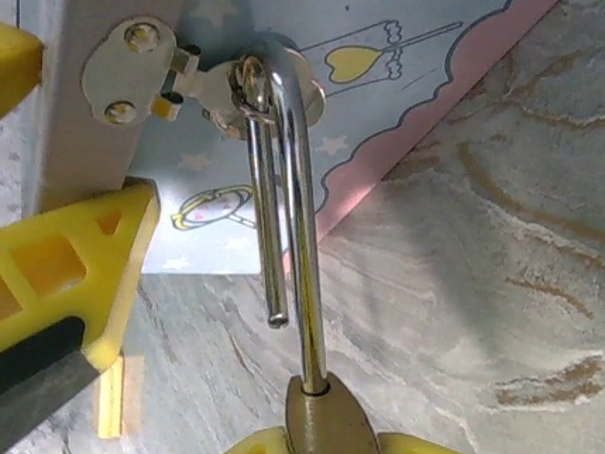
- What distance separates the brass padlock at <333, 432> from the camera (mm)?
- It's 82 mm away.
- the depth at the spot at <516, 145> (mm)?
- 101 mm, roughly.
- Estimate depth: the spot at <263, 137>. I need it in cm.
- It's about 9.2 cm away.
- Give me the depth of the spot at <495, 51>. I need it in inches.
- I'd estimate 4.1 in.
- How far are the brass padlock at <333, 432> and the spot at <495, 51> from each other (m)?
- roughly 0.075 m
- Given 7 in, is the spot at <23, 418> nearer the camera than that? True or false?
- True
